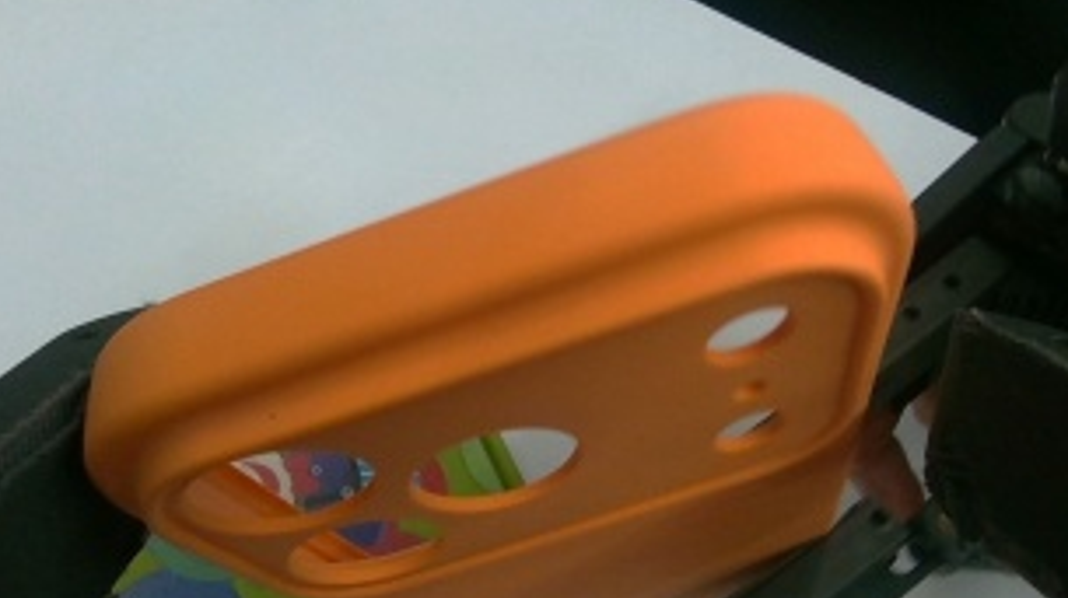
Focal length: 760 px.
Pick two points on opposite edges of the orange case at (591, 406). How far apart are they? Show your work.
Physical size ≈ 7.6 cm
Endpoints: (195, 550), (899, 295)
Size in the image = √((899 − 195)² + (550 − 295)²) = 749 px
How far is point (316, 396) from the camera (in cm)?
6.1
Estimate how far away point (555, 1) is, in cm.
40.7
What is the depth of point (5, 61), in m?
0.282
